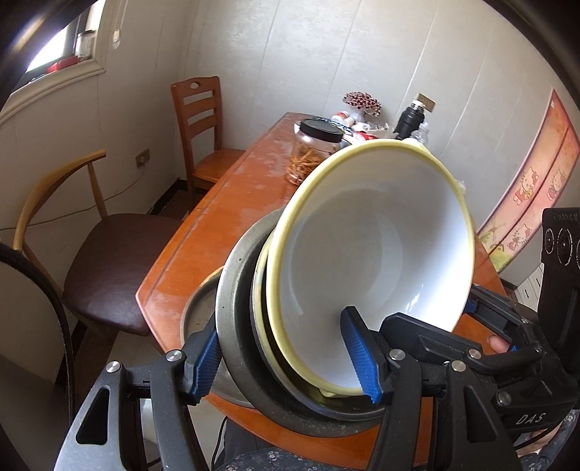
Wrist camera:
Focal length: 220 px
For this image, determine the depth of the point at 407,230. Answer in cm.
About 11.6 cm.

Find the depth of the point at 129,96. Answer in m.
I'd estimate 0.609 m.

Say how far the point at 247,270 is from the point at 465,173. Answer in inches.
About 66.1 in apart.

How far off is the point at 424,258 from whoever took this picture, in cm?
Its depth is about 11.5 cm.

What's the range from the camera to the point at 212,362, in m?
0.082 m, roughly.

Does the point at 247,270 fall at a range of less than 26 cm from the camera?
Yep

